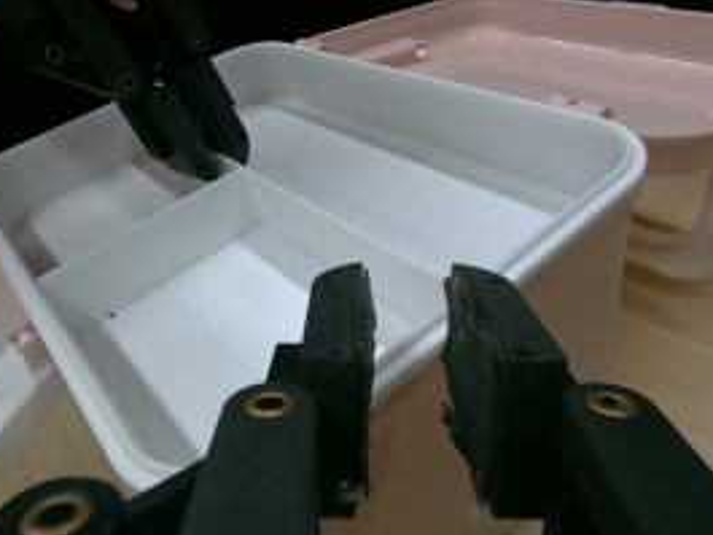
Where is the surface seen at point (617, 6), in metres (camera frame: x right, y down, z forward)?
(0.141, -0.141, 0.317)

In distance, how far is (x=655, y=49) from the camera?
30.3 centimetres

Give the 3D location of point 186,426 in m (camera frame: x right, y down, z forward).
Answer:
(-0.042, 0.039, 0.144)

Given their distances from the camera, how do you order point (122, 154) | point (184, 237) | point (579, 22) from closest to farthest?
point (184, 237) → point (122, 154) → point (579, 22)

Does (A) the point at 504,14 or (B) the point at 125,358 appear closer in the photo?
(B) the point at 125,358

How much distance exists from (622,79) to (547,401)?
27.1 centimetres

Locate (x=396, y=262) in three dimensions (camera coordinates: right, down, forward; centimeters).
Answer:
(1.1, -0.1, 16.5)

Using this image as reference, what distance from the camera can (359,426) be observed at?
0.073 metres

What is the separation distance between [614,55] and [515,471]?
0.997 feet

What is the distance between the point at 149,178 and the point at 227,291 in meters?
0.102

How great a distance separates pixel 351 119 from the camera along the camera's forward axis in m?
0.265

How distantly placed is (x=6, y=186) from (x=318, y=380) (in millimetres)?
228

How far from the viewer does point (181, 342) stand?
0.561 ft

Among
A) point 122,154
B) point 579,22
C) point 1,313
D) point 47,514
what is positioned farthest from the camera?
point 579,22

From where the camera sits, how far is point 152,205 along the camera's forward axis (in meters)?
0.242

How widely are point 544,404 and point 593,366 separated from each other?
0.131m

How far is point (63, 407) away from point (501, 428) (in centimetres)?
29.7

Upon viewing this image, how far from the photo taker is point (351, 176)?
0.228m

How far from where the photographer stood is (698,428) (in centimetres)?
23.1

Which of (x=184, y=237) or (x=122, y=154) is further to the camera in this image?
(x=122, y=154)

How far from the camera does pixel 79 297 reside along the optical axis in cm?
17.8

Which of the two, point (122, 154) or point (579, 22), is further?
point (579, 22)

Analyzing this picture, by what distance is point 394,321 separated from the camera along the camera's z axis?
0.562ft
